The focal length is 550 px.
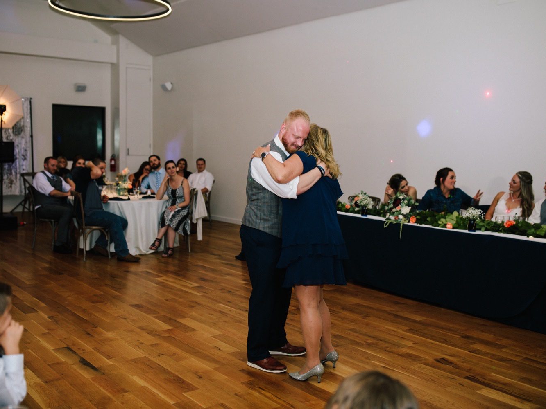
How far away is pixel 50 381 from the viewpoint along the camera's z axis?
3.49 meters

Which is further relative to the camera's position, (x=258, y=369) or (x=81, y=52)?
(x=81, y=52)

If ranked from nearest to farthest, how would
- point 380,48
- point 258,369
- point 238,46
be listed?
point 258,369, point 380,48, point 238,46

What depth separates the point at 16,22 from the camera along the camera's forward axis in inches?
493

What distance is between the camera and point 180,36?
12.4 meters

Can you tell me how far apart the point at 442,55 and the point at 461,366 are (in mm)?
4934

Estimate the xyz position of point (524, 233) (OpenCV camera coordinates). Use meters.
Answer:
(2.25, 0.26, 4.89)

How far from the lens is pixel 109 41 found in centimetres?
1385

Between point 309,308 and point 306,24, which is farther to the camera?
point 306,24

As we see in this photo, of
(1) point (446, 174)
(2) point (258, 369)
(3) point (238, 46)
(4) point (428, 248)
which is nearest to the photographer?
(2) point (258, 369)

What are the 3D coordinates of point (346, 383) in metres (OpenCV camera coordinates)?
(0.16, 0.38, 1.18)

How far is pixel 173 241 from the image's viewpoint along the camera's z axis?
8.01 m

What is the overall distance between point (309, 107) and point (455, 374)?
6.68m

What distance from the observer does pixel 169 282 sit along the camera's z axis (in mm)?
6327

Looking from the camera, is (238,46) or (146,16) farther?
(238,46)

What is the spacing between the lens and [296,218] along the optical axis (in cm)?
335

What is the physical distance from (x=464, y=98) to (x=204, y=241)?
4.66 m

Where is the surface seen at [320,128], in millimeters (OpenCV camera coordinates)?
(307, -490, 3563)

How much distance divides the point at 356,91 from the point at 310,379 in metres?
6.03

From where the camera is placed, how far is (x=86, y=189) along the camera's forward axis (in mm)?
7504

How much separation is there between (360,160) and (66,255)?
462 cm

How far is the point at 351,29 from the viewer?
8.80 meters

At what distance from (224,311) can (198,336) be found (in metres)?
0.76
